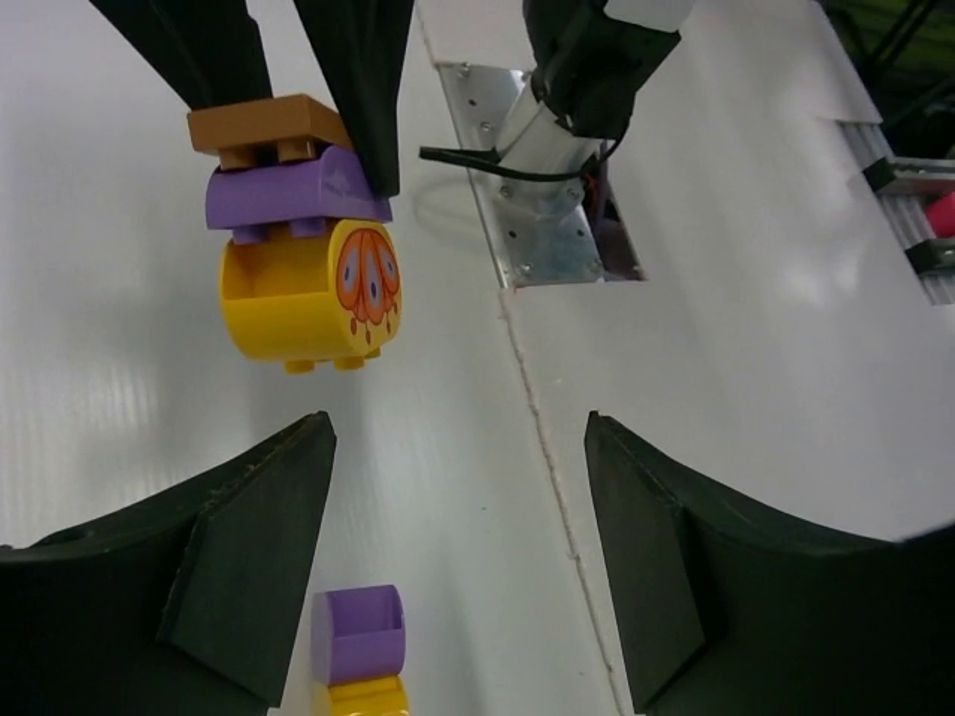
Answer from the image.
between the purple lego at pixel (355, 622) and the yellow lego at pixel (306, 302) which is further from camera
Answer:
purple lego
What's the yellow lego at pixel (306, 302)'s width? (in meters) Digits only.
Answer:
0.032
how far apart the purple lego at pixel (355, 622) and the yellow lego at pixel (306, 302)
(in meters) Digits only.
Answer:
0.164
